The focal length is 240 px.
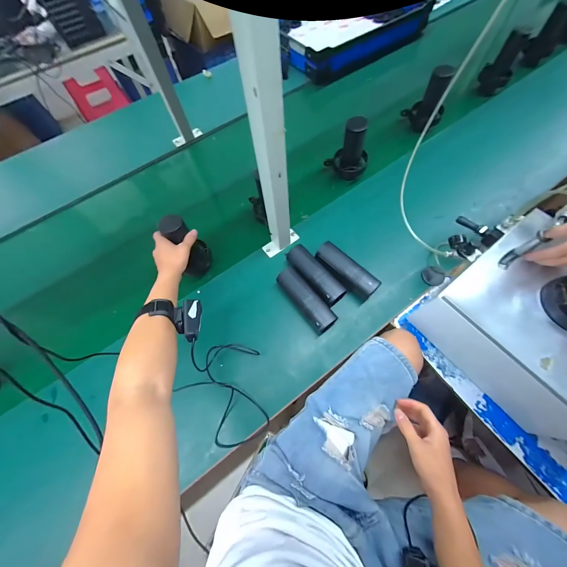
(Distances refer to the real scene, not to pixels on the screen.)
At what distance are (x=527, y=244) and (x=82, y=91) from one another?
9.586 ft

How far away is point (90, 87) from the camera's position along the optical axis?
1935 mm

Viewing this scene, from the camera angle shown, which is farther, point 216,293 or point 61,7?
point 61,7

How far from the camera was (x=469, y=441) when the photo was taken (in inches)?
24.98

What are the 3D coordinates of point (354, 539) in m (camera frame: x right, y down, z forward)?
(0.104, 0.375, 0.357)

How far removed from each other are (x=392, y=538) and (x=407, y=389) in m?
0.218

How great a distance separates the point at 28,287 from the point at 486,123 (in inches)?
67.71

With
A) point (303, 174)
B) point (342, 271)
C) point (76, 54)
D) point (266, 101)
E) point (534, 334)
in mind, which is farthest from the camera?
point (76, 54)

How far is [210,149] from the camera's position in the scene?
0.891 m

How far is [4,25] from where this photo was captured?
3.459 feet

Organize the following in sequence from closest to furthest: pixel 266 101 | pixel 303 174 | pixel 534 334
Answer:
pixel 266 101 → pixel 534 334 → pixel 303 174

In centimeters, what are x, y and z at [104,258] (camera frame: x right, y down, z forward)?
(-57.4, -7.9, 78.0)

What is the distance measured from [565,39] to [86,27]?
2.049 meters

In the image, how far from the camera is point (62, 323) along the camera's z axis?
0.690 metres

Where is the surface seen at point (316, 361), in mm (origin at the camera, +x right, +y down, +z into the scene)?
(73, 171, 535)

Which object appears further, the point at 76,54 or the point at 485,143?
the point at 76,54

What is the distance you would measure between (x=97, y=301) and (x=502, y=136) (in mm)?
1425

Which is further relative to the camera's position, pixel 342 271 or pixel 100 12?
pixel 100 12

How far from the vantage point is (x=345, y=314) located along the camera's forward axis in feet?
1.933

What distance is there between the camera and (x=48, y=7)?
3.199 feet

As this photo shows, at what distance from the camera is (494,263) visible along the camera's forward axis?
17.66 inches

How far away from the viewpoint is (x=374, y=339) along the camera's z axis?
503 millimetres

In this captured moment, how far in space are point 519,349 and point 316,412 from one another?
1.131ft
